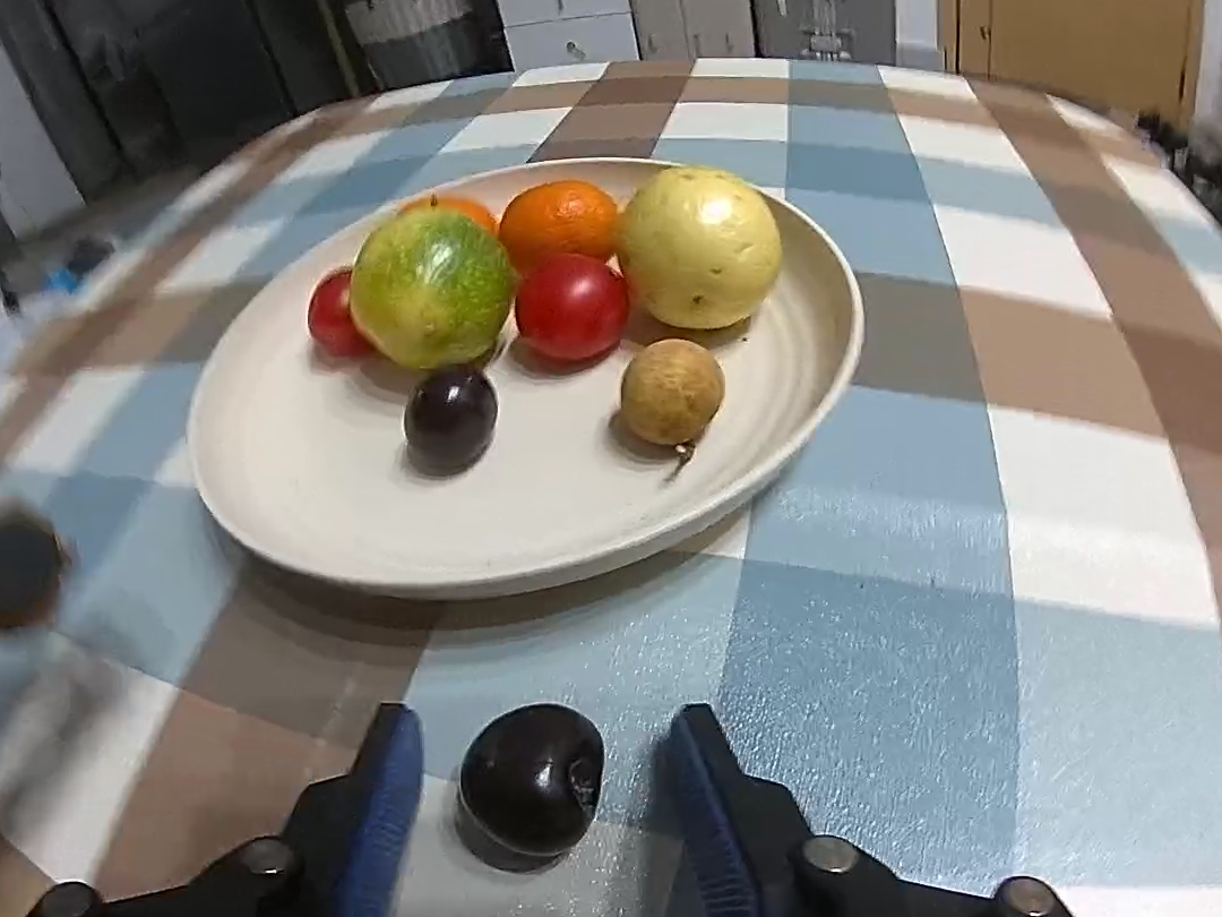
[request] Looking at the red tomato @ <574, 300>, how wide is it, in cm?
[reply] approximately 3.3 cm
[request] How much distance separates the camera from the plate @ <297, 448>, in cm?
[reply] approximately 20.8 cm
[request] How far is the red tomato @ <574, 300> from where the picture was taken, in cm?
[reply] approximately 19.1 cm
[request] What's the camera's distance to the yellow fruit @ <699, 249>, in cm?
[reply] approximately 17.4 cm
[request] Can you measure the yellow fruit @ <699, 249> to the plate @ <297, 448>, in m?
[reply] approximately 0.135 m
